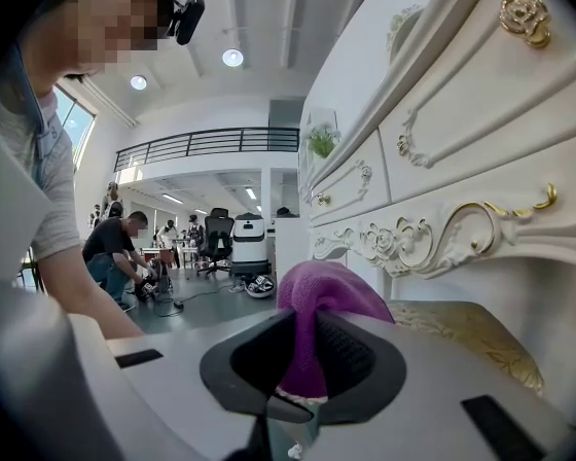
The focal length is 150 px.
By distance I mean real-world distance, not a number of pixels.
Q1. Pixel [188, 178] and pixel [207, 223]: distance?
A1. Around 2.3 m

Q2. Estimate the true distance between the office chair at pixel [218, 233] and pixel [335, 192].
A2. Around 2.5 m

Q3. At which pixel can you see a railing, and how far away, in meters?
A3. [206, 142], 3.6 m

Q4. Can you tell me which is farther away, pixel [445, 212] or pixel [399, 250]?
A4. Pixel [399, 250]

